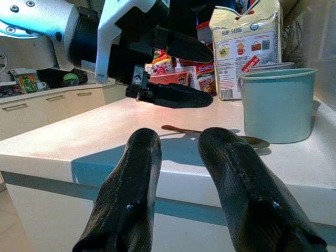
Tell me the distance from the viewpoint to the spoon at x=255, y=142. 24.7 cm
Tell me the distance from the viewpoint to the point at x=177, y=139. 31.2 cm
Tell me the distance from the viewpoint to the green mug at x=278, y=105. 23.9 cm
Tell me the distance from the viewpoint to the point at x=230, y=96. 53.3 cm
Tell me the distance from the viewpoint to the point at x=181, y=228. 25.5 cm
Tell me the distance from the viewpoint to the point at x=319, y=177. 17.5 cm
